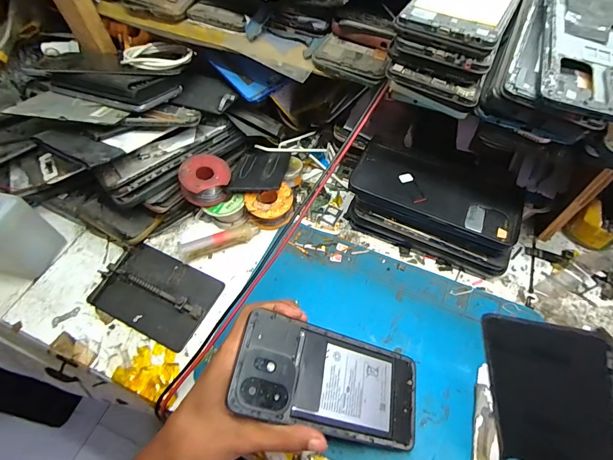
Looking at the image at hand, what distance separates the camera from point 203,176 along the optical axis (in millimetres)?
398

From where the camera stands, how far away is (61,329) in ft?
1.203

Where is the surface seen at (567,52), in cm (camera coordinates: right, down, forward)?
(18.0, -12.2, 23.4)

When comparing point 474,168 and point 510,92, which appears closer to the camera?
point 510,92

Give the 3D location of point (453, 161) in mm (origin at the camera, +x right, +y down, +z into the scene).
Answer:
(160, -74, 377)

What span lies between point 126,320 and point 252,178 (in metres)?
0.195

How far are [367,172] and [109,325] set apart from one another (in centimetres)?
30.2

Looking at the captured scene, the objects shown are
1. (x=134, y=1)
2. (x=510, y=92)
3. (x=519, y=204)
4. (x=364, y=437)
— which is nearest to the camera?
(x=510, y=92)

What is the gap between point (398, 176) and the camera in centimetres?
36.2

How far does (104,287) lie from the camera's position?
0.381 metres

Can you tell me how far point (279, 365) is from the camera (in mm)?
266

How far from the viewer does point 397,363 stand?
0.316m

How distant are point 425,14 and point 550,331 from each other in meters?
0.231

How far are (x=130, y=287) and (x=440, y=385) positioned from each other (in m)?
0.322

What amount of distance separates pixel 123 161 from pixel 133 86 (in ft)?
0.267

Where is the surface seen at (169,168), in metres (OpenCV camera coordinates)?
(-0.153, -0.069, 0.409)

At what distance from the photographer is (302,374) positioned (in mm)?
271

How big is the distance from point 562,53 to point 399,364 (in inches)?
10.70

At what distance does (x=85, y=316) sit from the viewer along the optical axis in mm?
373

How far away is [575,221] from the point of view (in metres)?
0.376

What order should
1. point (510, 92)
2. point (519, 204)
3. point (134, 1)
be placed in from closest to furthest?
point (510, 92) < point (519, 204) < point (134, 1)

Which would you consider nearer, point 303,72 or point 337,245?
point 303,72

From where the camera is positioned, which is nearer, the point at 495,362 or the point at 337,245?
the point at 495,362
